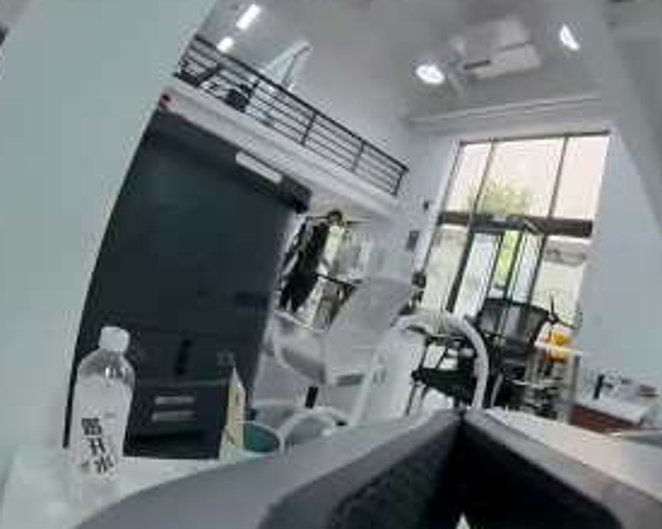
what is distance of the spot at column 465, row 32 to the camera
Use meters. 4.98
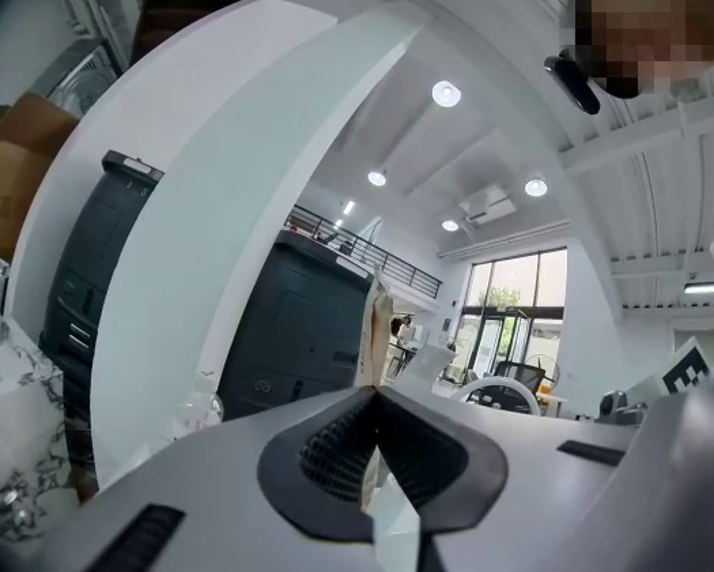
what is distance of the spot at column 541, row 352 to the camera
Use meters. 3.60
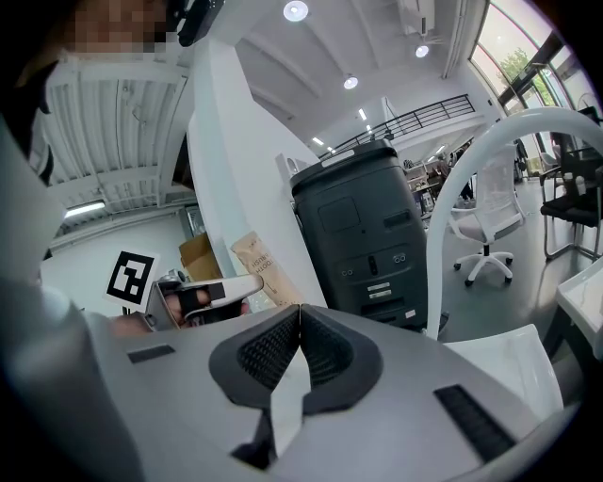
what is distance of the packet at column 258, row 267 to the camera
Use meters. 0.21
